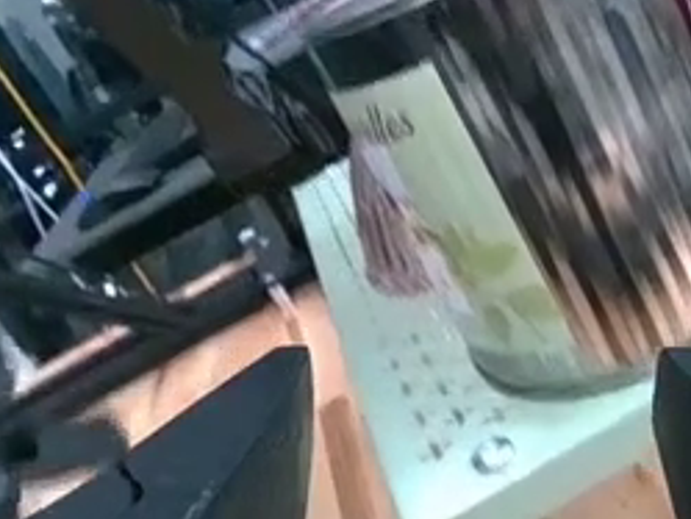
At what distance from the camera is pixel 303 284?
0.778 meters

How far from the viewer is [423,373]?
23.7cm

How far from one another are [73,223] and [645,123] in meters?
1.116

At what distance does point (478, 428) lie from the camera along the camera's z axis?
7.92 inches

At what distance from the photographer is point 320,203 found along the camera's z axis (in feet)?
1.363

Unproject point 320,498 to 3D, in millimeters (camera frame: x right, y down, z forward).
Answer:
(-12, 126, 481)

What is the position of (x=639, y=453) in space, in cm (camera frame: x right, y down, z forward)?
(6.1, 4.0, 18.3)

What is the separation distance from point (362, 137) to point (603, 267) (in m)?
0.056

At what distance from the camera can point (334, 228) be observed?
37.5 cm

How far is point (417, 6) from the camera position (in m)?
0.160

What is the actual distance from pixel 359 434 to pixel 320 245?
18.5cm

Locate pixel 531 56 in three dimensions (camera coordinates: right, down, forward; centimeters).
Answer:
(3.4, -3.7, 16.1)

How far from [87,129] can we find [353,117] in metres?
3.840

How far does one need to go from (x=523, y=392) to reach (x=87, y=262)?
1.041m

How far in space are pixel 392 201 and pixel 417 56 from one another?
0.038m

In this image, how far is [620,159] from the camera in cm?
17.0

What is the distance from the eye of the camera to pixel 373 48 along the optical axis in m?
0.168

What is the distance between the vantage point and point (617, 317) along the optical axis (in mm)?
181
